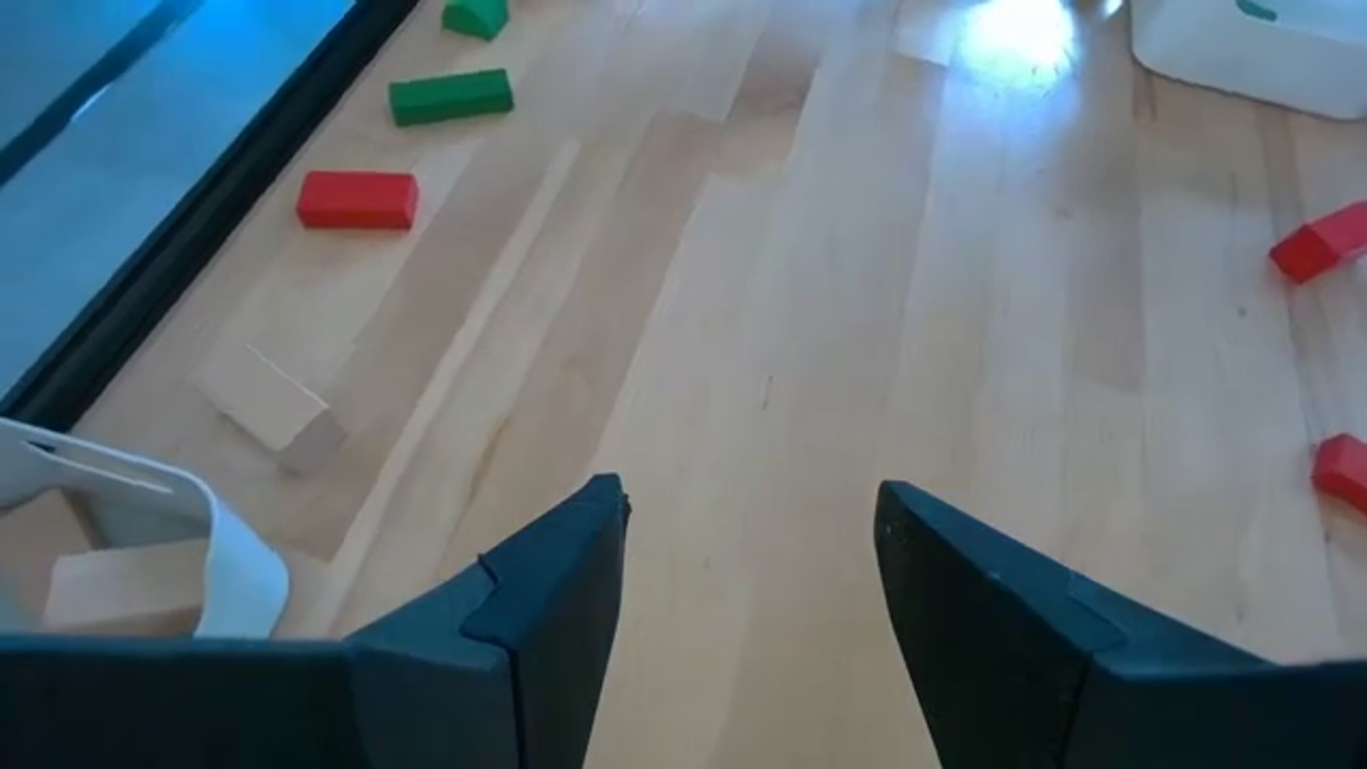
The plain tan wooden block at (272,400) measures three centimetres across.
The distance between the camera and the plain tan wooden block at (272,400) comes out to thirty-one centimetres.
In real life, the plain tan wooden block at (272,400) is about seven centimetres long.
